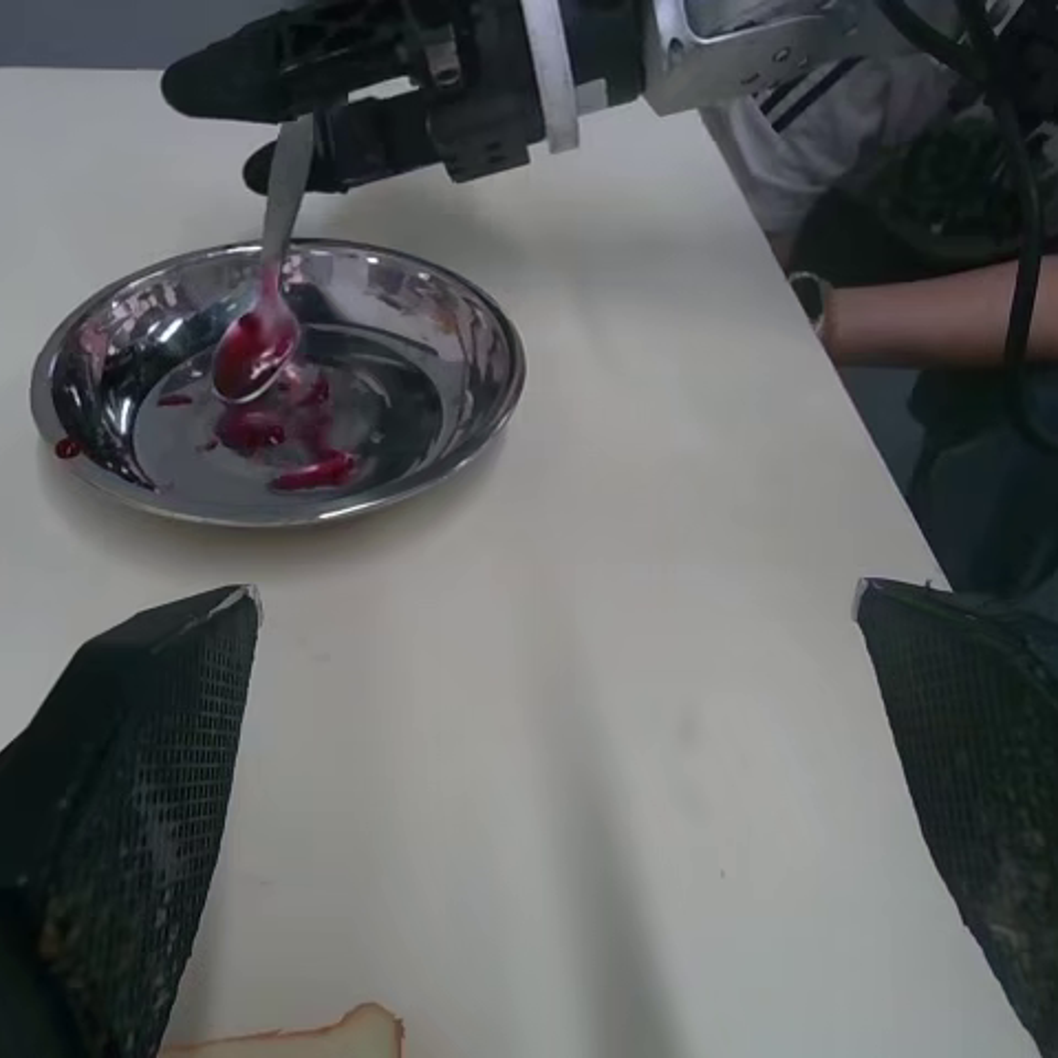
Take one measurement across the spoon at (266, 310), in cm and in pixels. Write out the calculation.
Physical span ≈ 8.8 cm
Opposite edges: (240, 404), (312, 154)
Span in the image = sqrt((312 - 240)^2 + (404 - 154)^2) = 260 px
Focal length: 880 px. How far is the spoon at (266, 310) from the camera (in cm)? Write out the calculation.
Depth = focal length * physical span / span in the image = 880 * 8.8 / 260 = 29.8 cm
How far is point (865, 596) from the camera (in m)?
0.10
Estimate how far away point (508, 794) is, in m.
0.19
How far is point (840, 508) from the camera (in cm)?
25.6
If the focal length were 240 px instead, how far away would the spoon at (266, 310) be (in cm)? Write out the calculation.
Depth = focal length * physical span / span in the image = 240 * 8.8 / 260 = 8.1 cm
